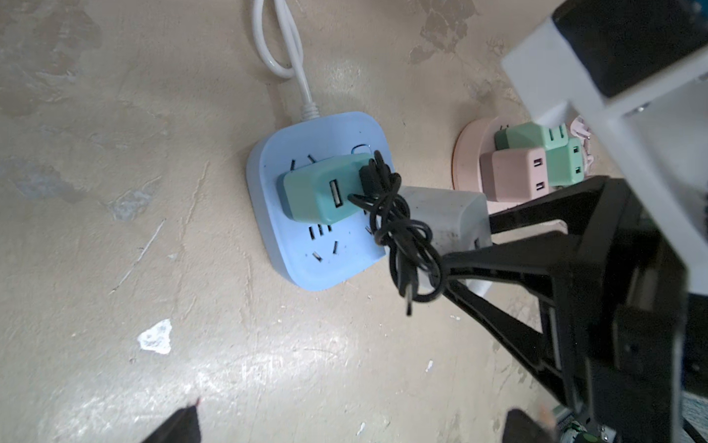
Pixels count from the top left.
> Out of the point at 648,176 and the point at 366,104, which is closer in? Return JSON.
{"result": "point at 648,176"}
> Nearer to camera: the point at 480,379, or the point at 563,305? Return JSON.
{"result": "point at 563,305"}
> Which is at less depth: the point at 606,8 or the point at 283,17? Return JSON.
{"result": "point at 606,8"}
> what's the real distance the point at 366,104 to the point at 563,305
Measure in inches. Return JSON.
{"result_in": 7.2}
